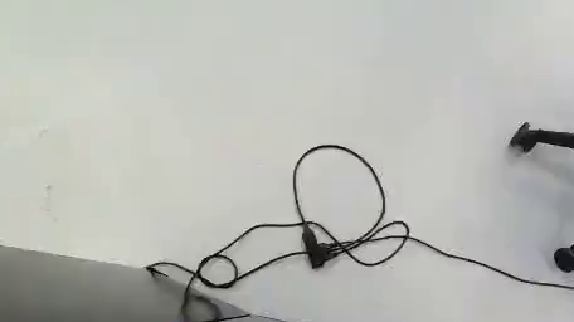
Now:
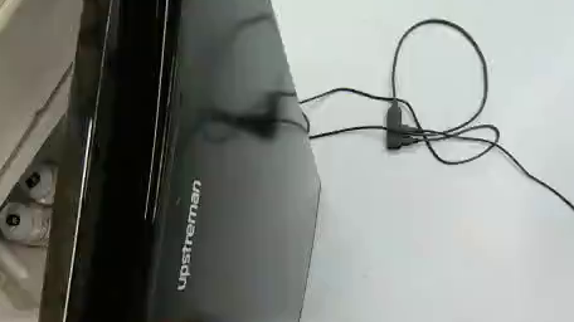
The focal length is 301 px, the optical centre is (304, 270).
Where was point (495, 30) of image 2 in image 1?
[372, 140]
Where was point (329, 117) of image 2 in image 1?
[252, 254]
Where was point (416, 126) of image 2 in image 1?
[332, 241]
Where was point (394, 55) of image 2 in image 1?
[293, 185]
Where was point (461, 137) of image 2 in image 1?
[375, 239]
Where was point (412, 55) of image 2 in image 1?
[308, 181]
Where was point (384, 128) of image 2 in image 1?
[304, 252]
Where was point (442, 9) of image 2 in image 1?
[321, 135]
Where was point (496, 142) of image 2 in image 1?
[408, 235]
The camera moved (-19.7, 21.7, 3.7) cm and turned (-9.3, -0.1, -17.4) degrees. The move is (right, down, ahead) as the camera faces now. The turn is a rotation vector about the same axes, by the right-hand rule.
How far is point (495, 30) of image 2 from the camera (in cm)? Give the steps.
In image 1: (372, 140)
Lens distortion: too large to triangulate
Depth: about 86.3 cm
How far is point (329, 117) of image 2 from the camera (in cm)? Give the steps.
In image 1: (252, 254)
Lens distortion: small
With the camera's turn undone = (252, 254) rotated by (9.3, 0.1, 17.4) degrees = (266, 190)
Parallax in y = 190 - 117 = 73 px
Pixels from centre = 190 - 270 = -80 px
Depth = (focal length * move down - pixels from centre * move ahead) / parallax = (301 * 21.7 - (-80) * 3.7) / 73 = (6531.7 - (-296)) / 73 = 6827.7 / 73 = 93.5 cm
